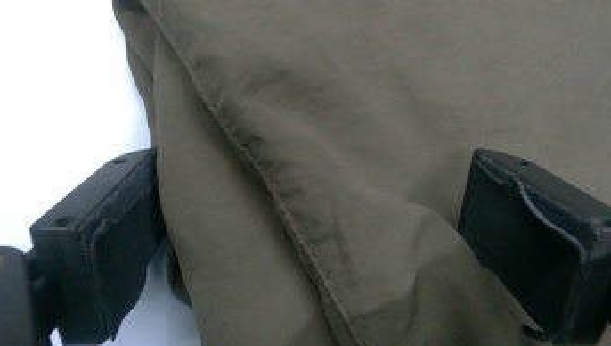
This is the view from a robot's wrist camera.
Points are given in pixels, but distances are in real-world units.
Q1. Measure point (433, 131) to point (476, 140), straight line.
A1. 15 mm

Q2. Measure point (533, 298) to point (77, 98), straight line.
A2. 130 mm

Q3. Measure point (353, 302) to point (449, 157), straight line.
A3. 56 mm

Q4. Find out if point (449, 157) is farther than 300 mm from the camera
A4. nope

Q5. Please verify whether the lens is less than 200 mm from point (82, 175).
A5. yep

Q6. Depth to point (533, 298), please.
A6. 77 mm

